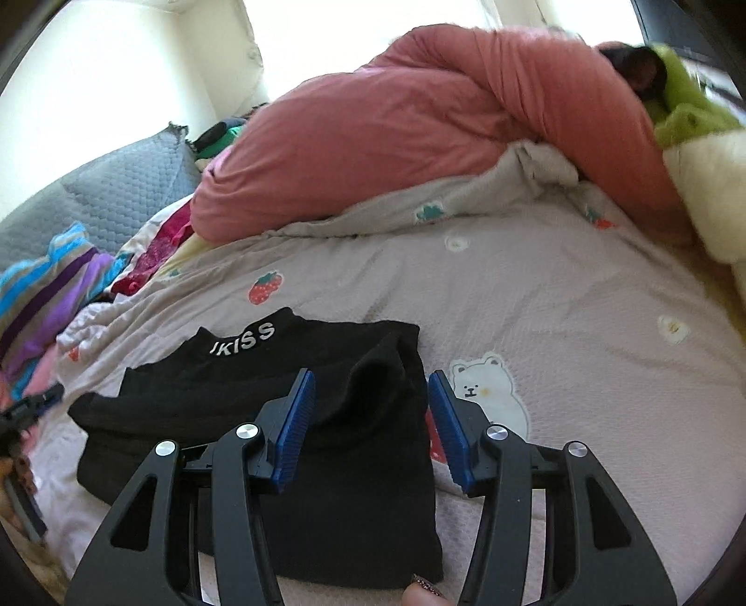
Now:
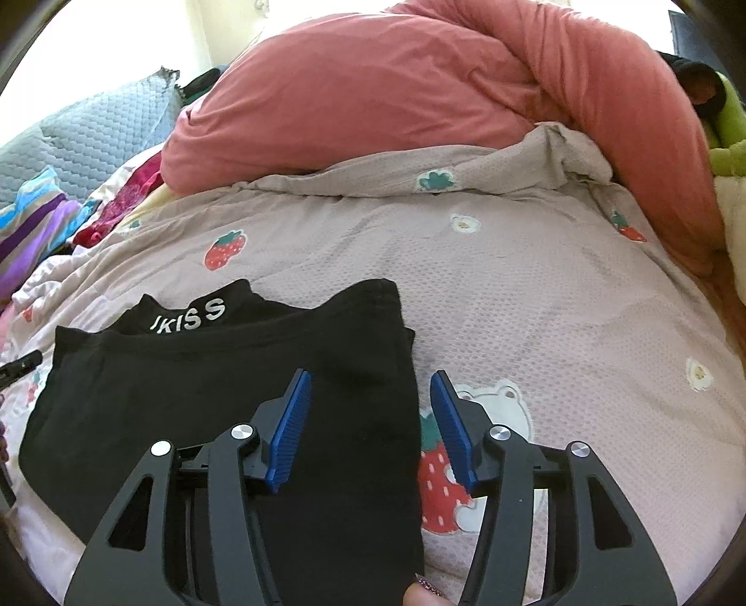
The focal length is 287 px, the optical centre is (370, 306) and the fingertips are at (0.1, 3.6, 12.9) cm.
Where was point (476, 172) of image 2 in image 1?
[462, 199]
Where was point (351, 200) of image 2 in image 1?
[365, 237]
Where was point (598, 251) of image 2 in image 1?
[573, 244]
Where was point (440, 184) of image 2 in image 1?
[433, 214]
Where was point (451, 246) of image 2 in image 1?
[446, 263]
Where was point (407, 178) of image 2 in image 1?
[407, 213]
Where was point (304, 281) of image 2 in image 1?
[336, 303]
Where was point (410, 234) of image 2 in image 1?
[413, 259]
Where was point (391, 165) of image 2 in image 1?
[393, 204]
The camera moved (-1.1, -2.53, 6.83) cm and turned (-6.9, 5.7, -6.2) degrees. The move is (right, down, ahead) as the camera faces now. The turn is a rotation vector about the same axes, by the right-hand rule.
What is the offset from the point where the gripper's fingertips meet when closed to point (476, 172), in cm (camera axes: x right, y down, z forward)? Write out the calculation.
Match in image 1: (462, 199)
Lens distortion: too large to triangulate
Depth ≈ 27.7 cm
Right of the camera ≈ 11.7 cm
Down from the camera ≈ -14.8 cm
From the fingertips = (right, down, depth) − fingertips = (11.7, -14.8, 27.7) − (0.1, 3.6, 12.9) = (11.6, -18.4, 14.8) cm
Would closing now pinch that exact spot? no
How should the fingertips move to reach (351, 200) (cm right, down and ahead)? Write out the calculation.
Match in image 1: (365, 237)
Lens distortion: small
With the camera's turn undone = (365, 237) rotated by (6.9, -5.7, 6.2) degrees = (345, 197)
Disparity in x = 345 − 351 = -6 px, too small to triangulate
Depth ≈ 32.4 cm
Right of the camera ≈ -2.2 cm
Down from the camera ≈ -12.5 cm
From the fingertips = (right, down, depth) − fingertips = (-2.2, -12.5, 32.4) − (0.1, 3.6, 12.9) = (-2.3, -16.1, 19.5) cm
Would closing now pinch that exact spot? no
